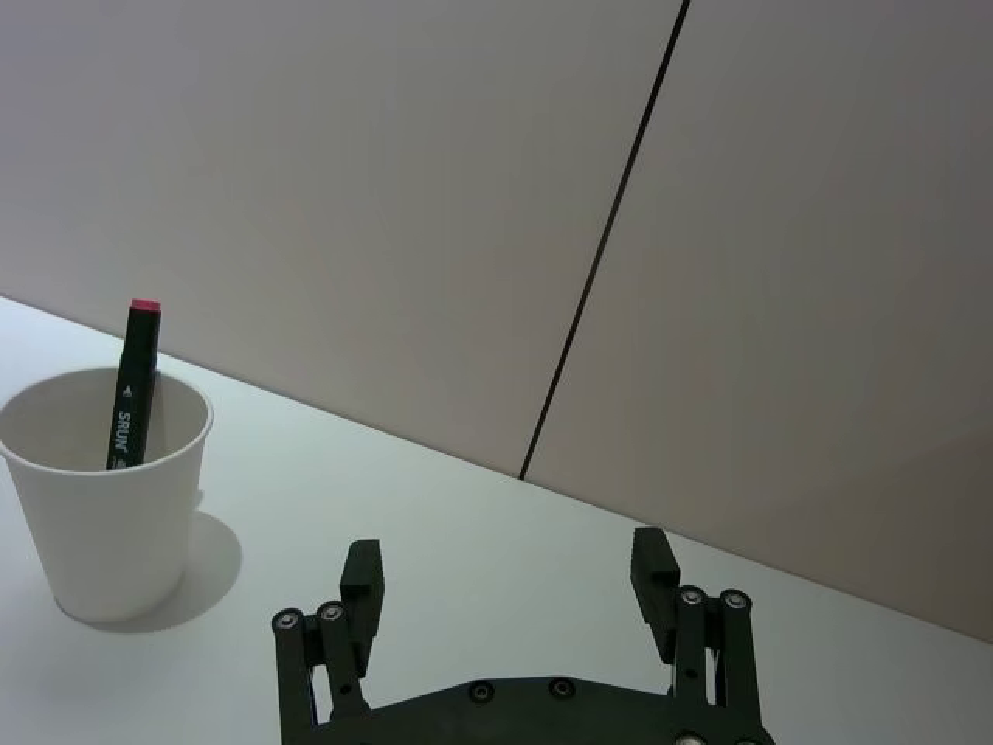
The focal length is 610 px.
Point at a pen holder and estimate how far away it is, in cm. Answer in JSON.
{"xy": [109, 528], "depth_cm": 31.0}
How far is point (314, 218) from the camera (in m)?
0.511
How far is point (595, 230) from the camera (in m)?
0.470
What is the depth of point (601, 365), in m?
0.516
